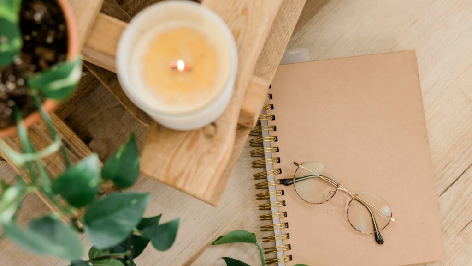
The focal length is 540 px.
Not the length, the width: how wide is the gold spiral binding coil at (269, 183)? Answer: approx. 0.030m
How long does the eyeglasses measure from end to end? Answer: approx. 0.131m
How long is the gold wire eyeglass frame in reality? Answer: approx. 0.137m
What's the depth to the gold spiral binding coil at (269, 183)? Answer: approx. 0.654m
Give me the range from the camera to the eyeglasses. Answer: approx. 0.660m
I'd like the distance from the camera to the gold wire eyeglass frame. Answer: approx. 0.658m
